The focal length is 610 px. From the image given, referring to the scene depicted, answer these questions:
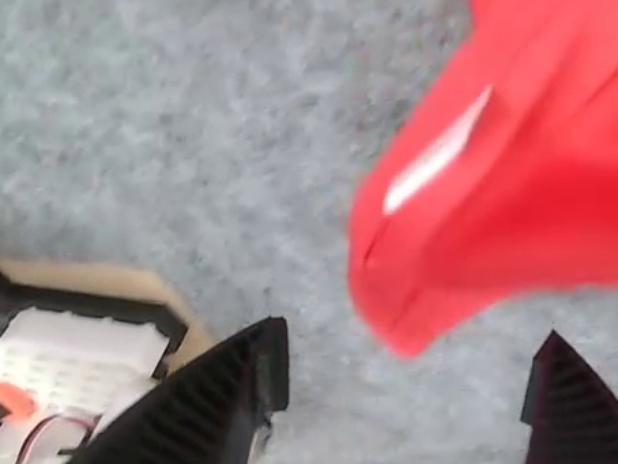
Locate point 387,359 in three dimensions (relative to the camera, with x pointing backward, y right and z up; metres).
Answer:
(-0.193, 0.025, -0.041)

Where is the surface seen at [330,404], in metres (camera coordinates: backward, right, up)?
(-0.217, 0.007, -0.061)

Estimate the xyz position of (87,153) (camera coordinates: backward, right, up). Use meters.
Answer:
(-0.162, -0.058, 0.021)

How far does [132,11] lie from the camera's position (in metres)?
0.13

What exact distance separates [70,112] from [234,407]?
0.09 meters

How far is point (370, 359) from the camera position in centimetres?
19.5

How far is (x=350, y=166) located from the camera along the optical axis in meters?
0.15

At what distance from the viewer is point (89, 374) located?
0.662 ft

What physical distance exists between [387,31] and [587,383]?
76 millimetres

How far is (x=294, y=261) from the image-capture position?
6.82 inches

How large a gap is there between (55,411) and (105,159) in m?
0.11

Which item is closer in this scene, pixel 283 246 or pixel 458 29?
pixel 458 29

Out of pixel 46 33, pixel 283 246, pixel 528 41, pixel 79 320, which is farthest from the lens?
pixel 79 320

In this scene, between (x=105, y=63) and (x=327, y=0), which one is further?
(x=105, y=63)

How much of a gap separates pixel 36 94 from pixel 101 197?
0.03m

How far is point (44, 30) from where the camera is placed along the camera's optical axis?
0.14m

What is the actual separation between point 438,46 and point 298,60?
0.03 m

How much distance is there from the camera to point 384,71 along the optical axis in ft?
0.42

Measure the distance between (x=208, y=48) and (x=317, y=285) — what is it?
7.4cm

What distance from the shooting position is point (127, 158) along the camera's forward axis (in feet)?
0.53

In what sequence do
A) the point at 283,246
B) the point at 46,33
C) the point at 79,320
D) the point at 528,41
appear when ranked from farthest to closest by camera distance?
the point at 79,320
the point at 283,246
the point at 46,33
the point at 528,41

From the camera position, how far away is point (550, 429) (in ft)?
0.30
